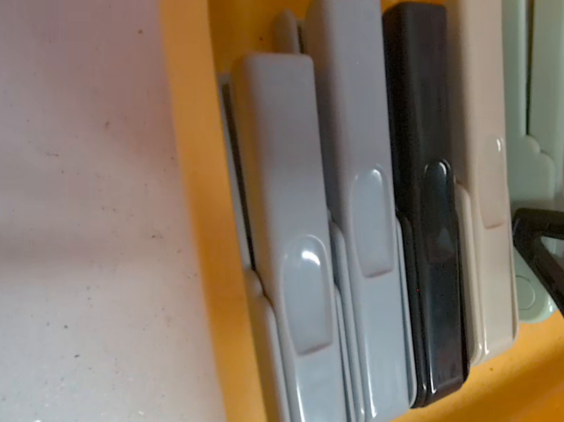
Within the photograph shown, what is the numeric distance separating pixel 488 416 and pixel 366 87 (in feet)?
0.598

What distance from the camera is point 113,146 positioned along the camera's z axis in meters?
0.154

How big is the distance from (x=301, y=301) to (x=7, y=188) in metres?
0.082

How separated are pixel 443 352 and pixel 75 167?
13.3 cm

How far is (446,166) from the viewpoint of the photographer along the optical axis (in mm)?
160

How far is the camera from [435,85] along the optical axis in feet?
0.515

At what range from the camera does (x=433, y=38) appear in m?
0.155

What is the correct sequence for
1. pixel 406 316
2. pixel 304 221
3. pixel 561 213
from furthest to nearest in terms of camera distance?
pixel 561 213, pixel 406 316, pixel 304 221

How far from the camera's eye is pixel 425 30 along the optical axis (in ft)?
0.505

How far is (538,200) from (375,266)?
3.68 inches

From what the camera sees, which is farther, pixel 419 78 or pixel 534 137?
pixel 534 137

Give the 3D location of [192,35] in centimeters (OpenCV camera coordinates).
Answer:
(-1.4, -2.8, 9.1)

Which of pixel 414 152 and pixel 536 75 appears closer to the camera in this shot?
pixel 414 152

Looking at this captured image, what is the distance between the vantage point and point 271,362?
13.6 centimetres

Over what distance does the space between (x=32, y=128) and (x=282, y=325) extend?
0.083 meters

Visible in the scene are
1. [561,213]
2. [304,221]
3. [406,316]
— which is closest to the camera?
[304,221]

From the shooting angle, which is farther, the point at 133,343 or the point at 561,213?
the point at 561,213

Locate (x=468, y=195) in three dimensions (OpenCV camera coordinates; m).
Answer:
(0.072, -0.006, 0.168)

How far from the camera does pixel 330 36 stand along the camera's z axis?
0.462 feet

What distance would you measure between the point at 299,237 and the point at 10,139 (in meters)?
0.078

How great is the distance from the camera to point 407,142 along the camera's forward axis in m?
0.156

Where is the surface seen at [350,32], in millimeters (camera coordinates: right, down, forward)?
(21, -49, 142)

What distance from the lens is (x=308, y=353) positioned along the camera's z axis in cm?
14.0
